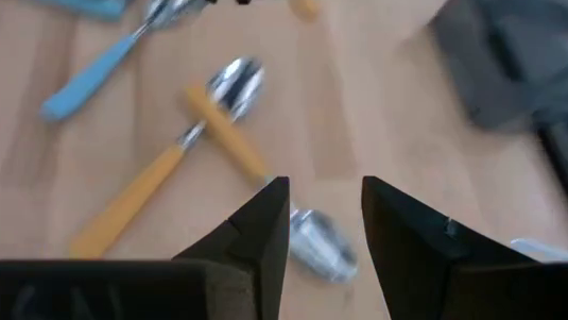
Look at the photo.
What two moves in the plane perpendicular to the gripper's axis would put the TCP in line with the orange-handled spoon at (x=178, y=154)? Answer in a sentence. To line the gripper up with the orange-handled spoon at (x=178, y=154) in its own frame, it should move 3.6 inches left and 1.8 inches down.
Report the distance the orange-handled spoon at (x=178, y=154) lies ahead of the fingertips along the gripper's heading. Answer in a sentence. The fingertips would draw even with the orange-handled spoon at (x=178, y=154) after a forward move of 5.0 inches.
